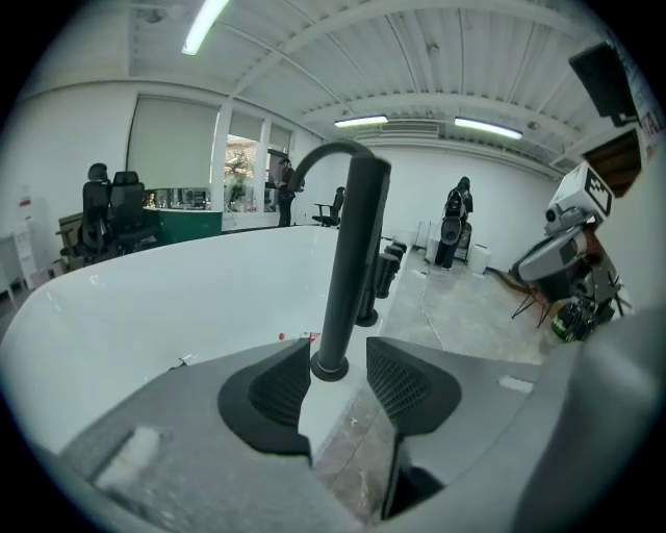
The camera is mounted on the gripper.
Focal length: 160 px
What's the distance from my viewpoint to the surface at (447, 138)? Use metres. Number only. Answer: 2.681
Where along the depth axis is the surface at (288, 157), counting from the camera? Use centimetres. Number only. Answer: 346.3
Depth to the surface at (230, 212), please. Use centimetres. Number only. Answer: 275.8
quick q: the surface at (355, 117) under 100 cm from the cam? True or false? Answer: false
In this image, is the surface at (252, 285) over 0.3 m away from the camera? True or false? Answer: true
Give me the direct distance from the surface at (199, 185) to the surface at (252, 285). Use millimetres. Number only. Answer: 2985
